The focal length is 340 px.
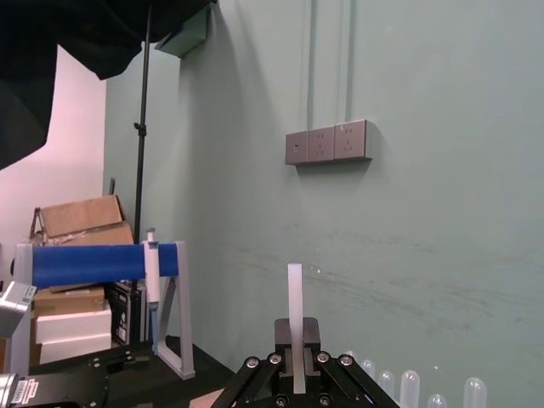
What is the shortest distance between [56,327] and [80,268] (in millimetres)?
1220

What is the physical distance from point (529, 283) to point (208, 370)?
63.2cm

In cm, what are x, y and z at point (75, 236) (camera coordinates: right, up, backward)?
(-99.5, -13.6, -165.2)

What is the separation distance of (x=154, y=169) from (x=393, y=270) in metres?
1.391

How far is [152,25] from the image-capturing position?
119.9 centimetres

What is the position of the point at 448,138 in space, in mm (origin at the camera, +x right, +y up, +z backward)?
(340, 138, -653)

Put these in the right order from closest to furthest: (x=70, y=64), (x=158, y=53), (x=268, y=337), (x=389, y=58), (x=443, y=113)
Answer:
(x=443, y=113), (x=389, y=58), (x=268, y=337), (x=158, y=53), (x=70, y=64)

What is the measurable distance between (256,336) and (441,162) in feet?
2.544

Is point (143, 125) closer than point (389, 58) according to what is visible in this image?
No

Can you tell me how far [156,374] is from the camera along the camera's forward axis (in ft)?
2.269

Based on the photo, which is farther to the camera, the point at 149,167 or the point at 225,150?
the point at 149,167

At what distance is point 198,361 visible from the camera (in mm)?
754

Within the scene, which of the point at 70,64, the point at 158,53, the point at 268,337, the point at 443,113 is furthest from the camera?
the point at 70,64

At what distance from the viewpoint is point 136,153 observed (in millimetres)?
1980

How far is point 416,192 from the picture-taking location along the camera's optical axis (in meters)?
0.700

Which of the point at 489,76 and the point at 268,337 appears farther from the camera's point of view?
the point at 268,337

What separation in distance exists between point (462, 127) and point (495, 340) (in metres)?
0.392

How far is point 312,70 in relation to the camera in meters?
0.921

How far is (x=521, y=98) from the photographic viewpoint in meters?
0.566

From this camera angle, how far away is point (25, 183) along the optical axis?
2.171 m

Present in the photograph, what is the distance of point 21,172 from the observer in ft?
7.074

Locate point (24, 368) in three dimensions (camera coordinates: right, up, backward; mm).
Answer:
(-387, -245, -511)

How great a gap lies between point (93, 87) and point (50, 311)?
160.2cm
